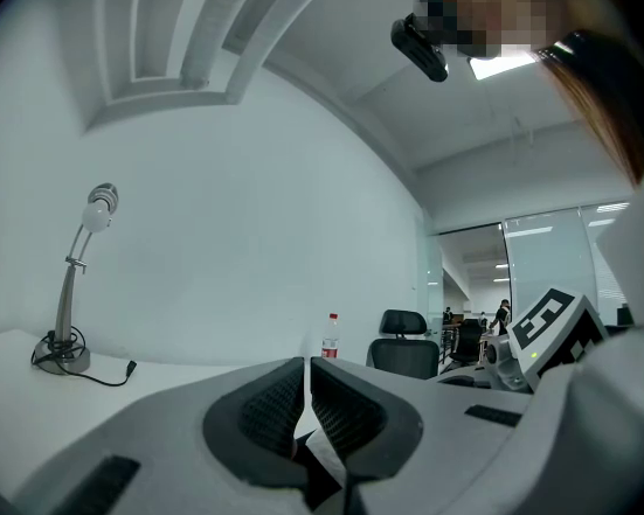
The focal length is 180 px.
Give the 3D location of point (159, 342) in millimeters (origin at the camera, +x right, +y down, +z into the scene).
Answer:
(-494, 255, 373)

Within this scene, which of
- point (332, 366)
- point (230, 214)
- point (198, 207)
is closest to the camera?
point (332, 366)

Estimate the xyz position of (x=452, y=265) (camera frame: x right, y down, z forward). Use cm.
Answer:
(328.4, 15.4, 393.0)

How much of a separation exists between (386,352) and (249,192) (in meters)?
1.193

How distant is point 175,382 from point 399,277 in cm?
152.2

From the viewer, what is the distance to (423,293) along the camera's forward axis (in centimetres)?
178.2

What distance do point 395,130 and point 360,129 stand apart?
80.6cm

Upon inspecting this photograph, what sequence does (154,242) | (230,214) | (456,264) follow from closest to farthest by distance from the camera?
(154,242) < (230,214) < (456,264)

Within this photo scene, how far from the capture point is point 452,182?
238.5 centimetres

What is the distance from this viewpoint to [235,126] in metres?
0.652

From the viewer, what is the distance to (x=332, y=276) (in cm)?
89.6

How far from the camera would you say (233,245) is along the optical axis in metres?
0.587

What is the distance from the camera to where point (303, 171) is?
870mm

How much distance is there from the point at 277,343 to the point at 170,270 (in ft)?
1.571

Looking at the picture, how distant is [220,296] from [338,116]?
191.7 cm

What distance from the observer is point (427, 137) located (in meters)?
2.189

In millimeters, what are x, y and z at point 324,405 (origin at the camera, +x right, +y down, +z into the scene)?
(3, 83, 80)

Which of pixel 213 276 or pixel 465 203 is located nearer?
pixel 213 276

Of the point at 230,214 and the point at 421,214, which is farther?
the point at 421,214

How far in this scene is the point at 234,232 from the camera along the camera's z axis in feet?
1.957

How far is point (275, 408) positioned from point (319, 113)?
1.496 metres

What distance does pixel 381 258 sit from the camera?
1.257 metres

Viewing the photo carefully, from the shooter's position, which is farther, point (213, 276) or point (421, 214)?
point (421, 214)
